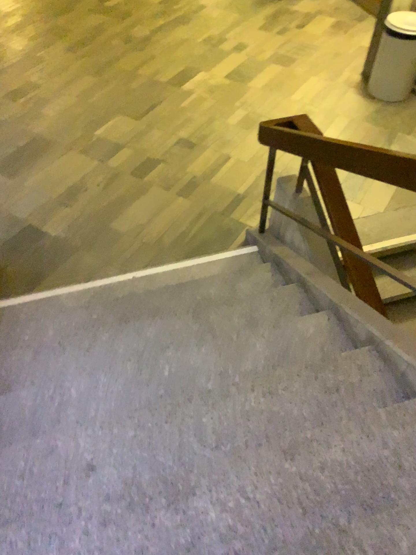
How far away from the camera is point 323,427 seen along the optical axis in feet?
5.58

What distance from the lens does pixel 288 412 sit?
178 centimetres

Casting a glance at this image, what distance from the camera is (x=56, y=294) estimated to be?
303 cm

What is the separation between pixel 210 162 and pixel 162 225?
91cm

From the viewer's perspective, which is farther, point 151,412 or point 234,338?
point 234,338

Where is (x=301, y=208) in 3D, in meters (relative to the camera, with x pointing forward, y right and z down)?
(3.11, 0.64, -0.43)

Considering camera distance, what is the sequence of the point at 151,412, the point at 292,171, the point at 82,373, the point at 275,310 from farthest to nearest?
1. the point at 292,171
2. the point at 275,310
3. the point at 82,373
4. the point at 151,412

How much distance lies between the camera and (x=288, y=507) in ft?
4.69

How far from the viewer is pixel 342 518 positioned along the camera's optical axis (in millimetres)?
1396

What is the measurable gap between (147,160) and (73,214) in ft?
2.97

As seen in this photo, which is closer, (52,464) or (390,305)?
(52,464)

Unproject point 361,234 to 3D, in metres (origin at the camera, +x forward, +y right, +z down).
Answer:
(3.57, 1.20, -0.29)

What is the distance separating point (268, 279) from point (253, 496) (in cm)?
153

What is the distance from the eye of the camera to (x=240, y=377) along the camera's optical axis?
6.58ft

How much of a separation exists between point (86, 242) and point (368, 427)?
248 centimetres

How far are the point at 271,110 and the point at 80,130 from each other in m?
1.94

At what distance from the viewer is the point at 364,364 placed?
200 cm

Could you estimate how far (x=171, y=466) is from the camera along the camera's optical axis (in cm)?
163

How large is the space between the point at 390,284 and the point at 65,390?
5.73 ft

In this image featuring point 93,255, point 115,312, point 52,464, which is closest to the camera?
point 52,464

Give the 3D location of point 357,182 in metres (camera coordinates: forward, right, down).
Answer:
(3.82, 1.25, -0.74)

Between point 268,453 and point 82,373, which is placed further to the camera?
point 82,373

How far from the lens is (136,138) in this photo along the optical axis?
4406 mm
